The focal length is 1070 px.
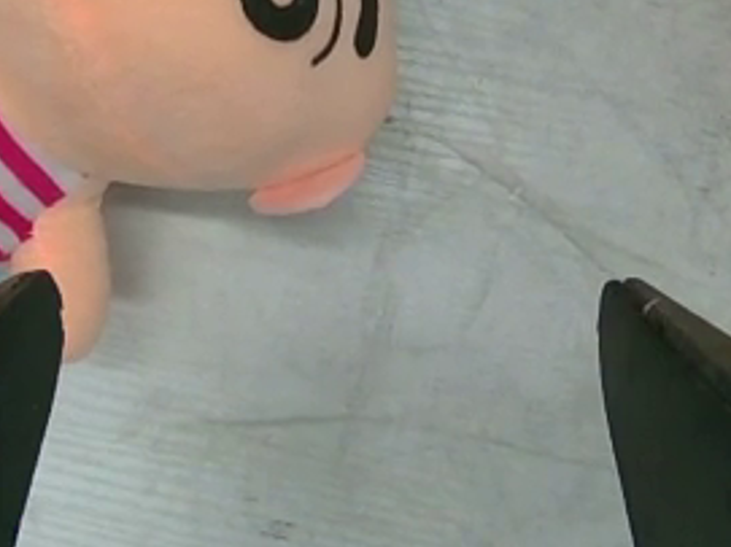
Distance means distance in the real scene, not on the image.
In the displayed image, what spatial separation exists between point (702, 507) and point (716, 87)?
0.829 feet

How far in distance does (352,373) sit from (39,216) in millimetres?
111

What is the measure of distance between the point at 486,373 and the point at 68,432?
12.9 centimetres

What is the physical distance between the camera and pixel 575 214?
332 millimetres

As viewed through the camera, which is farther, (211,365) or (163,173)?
(211,365)

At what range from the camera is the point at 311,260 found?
0.329 m

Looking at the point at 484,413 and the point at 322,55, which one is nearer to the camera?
the point at 322,55

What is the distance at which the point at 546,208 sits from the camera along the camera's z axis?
13.06 inches

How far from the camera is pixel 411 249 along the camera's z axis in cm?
33.1

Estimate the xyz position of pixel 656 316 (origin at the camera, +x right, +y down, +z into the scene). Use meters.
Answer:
(0.034, 0.005, 0.125)

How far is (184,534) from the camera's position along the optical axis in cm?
33.2

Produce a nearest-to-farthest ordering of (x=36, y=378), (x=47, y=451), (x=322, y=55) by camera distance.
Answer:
1. (x=36, y=378)
2. (x=322, y=55)
3. (x=47, y=451)

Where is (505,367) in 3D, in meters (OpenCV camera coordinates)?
(0.044, 0.029, 0.334)

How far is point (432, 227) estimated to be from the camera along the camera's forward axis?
331mm

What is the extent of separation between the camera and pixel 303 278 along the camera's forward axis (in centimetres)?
33.0

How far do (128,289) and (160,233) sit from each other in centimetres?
2.0

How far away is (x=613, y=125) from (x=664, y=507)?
0.228 metres

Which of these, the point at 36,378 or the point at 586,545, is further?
the point at 586,545

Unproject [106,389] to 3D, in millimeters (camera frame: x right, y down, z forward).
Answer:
(-79, 35, 329)

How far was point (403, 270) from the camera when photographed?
331 mm

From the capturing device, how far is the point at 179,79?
0.232m

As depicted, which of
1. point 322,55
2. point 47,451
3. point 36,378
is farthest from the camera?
point 47,451

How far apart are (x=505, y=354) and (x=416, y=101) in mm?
84
